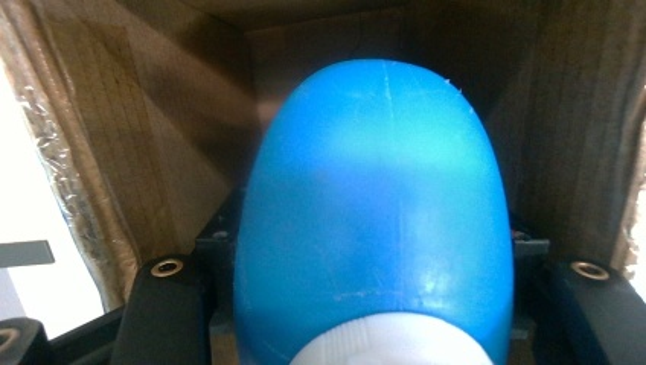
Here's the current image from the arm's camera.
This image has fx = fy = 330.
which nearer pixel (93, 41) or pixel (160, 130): pixel (93, 41)
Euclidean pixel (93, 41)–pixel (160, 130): 2.7 centimetres
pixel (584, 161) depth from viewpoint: 6.8 centimetres
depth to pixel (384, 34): 20.1 centimetres
